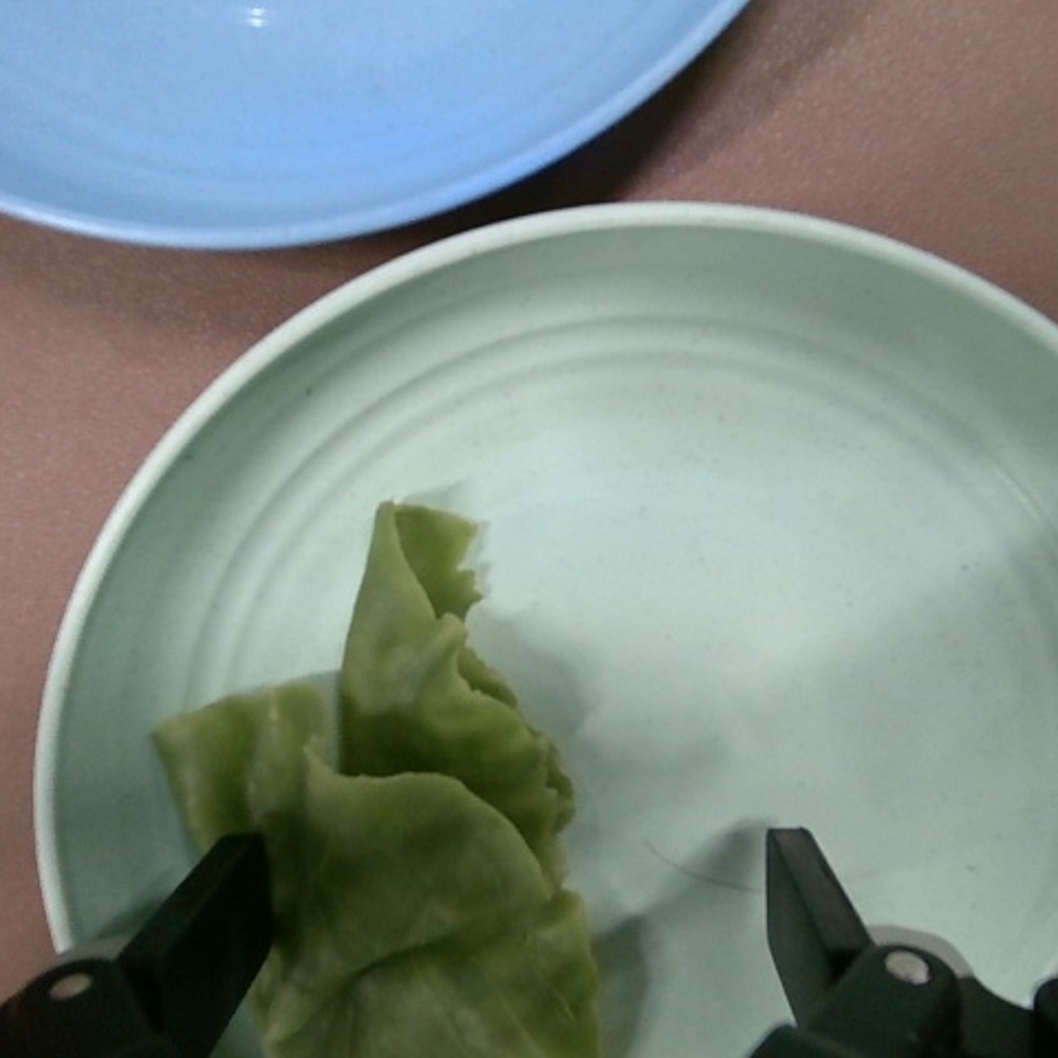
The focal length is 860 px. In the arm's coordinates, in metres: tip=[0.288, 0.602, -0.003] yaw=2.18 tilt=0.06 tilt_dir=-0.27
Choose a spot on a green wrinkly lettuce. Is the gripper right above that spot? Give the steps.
Green wrinkly lettuce: at (406, 847)
Spot straight below the gripper: (520, 843)
Gap right in the picture ≈ -0.013 m
Gap up in the picture ≈ 0.018 m
Picture right, in the arm's axes = (cos(yaw), sin(yaw)) = (cos(2.18), sin(2.18)) = (-0.572, 0.820)
Picture up, in the arm's axes = (-sin(yaw), cos(yaw)) = (-0.820, -0.572)
Move = gap right * picture right + gap up * picture up = -0.013 * (-0.572, 0.820) + 0.018 * (-0.820, -0.572) = (-0.007, -0.021) m
New position = tip + move = (0.288, 0.602) + (-0.007, -0.021) = (0.281, 0.581) m
Length of the move = sqrt((-0.007)^2 + (-0.021)^2) = 0.022 m
Lined up (within 0.02 m)? 0.022 >= 0.02, so no
